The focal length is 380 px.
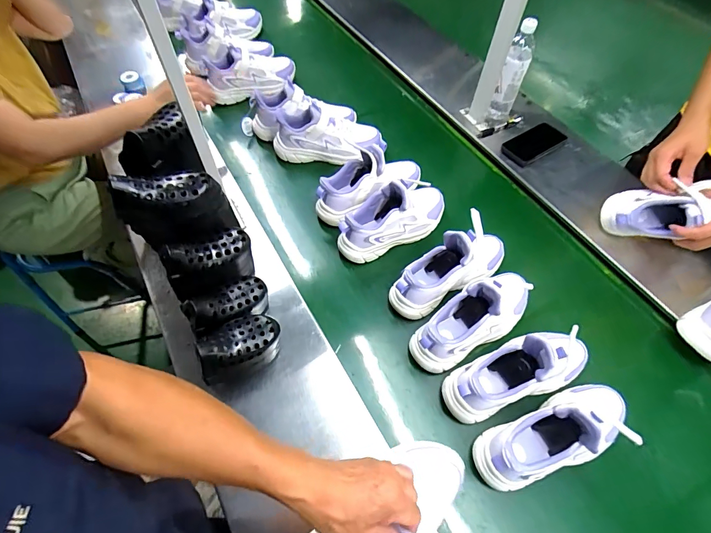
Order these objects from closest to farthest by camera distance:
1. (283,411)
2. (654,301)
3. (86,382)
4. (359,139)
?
1. (86,382)
2. (283,411)
3. (654,301)
4. (359,139)

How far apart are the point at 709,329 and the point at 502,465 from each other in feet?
1.41

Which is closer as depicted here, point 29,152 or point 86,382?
point 86,382

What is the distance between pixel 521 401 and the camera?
24.08 inches

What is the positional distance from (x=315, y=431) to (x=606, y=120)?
93.41 inches

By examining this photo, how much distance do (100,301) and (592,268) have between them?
5.365ft

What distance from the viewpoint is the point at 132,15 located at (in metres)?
1.37

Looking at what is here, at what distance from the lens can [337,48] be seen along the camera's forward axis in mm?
1226

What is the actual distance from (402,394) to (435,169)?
646 millimetres

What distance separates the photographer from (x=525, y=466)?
0.50 meters

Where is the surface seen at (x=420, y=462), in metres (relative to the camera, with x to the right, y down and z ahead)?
(0.084, 0.251, 0.484)

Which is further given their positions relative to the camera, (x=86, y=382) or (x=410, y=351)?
(x=410, y=351)

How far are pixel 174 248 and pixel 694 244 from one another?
86.8 cm

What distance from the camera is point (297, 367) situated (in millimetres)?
627

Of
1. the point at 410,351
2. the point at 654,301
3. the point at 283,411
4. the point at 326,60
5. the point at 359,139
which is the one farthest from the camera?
the point at 326,60

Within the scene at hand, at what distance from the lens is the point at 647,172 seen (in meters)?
0.69

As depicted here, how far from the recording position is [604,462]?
0.58 meters

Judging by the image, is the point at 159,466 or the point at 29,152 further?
the point at 29,152

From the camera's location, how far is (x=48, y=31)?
906 millimetres

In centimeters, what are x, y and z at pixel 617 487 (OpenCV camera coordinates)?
(39.3, 33.1, 56.7)

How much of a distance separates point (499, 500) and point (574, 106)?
2.12 metres

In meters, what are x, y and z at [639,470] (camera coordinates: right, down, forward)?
(0.432, 0.310, 0.575)

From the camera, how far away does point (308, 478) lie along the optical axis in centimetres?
34.9
